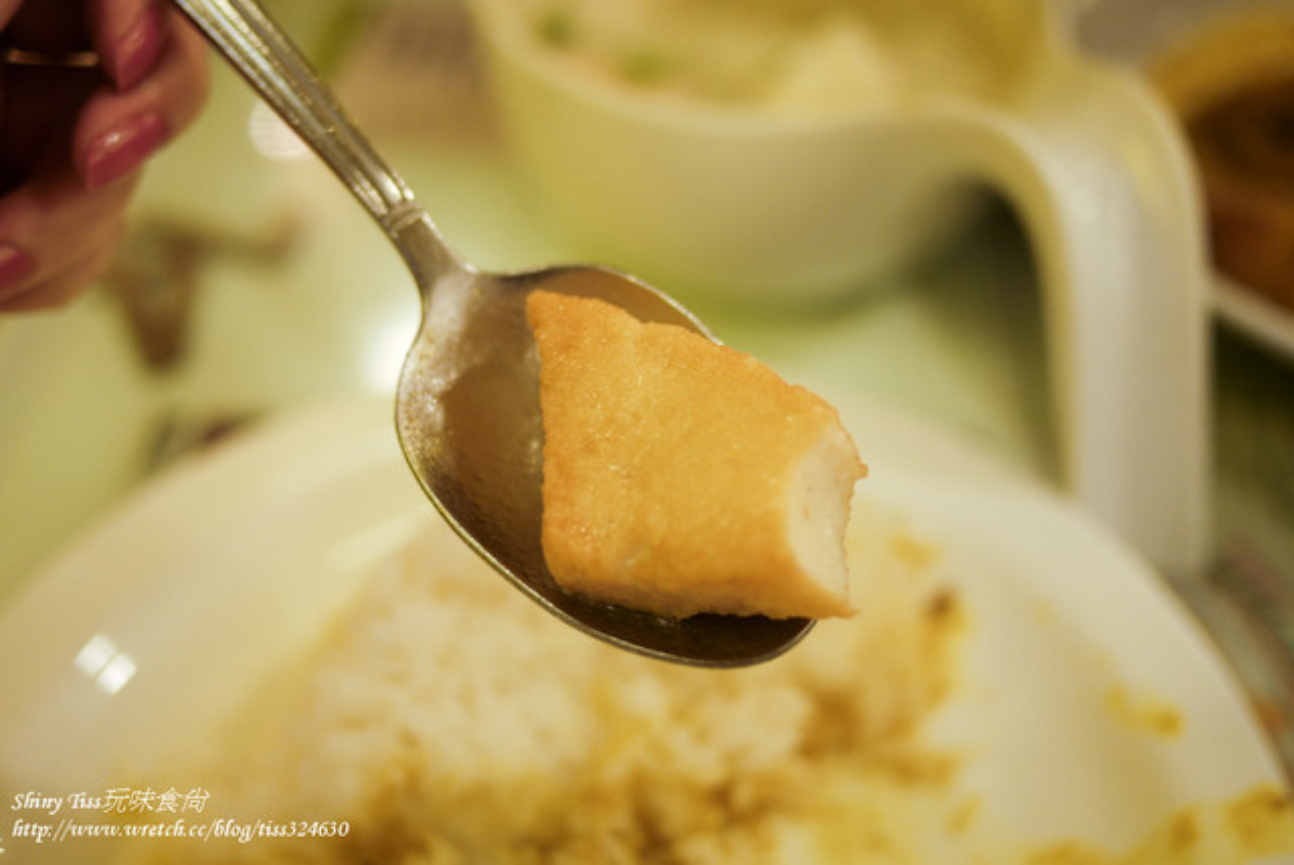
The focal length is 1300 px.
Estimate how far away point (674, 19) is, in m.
0.27
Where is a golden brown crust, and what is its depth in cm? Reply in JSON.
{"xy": [670, 465], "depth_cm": 13.0}
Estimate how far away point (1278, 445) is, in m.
0.24
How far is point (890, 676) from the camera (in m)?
0.19
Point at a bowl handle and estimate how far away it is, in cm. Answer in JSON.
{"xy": [1117, 298], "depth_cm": 21.1}
